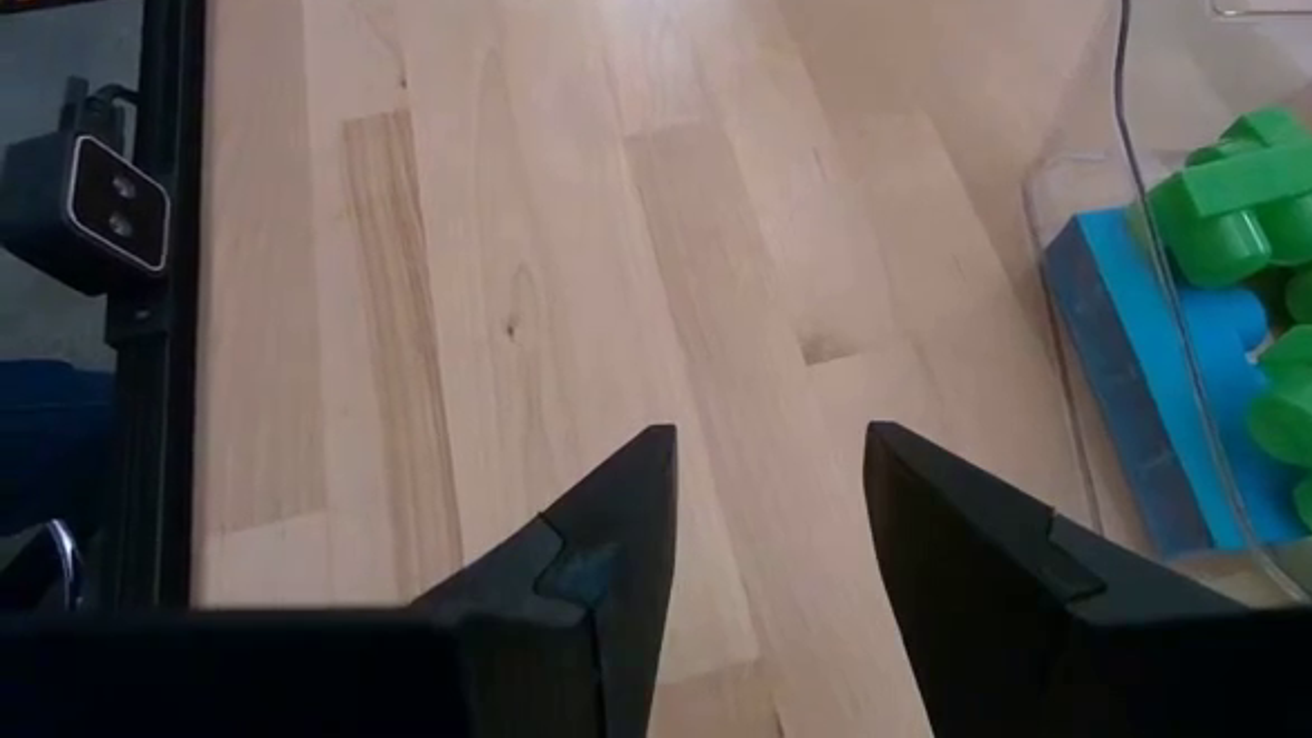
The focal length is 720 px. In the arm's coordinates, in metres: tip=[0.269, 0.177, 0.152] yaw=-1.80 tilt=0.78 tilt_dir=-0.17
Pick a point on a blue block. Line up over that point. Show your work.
Blue block: pixel (1138, 361)
Going straight down, the gripper lands at: (775, 571)
Error right in the image ≈ 0.129 m
Error up in the image ≈ 0.067 m
Image right, in the arm's axes = (cos(yaw), sin(yaw)) = (cos(-1.80), sin(-1.80)) = (-0.227, -0.974)
Image up, in the arm's axes = (-sin(yaw), cos(yaw)) = (0.974, -0.227)
Move = error right × image right + error up × image up = 0.129 × (-0.227, -0.974) + 0.067 × (0.974, -0.227) = (0.036, -0.141) m
Goal = tip + move = (0.269, 0.177) + (0.036, -0.141) = (0.305, 0.036) m
Distance to move = √(0.036² + (-0.141)²) = 0.146 m
Lined up already (within 0.02 m)? 0.146 ≥ 0.02, so no
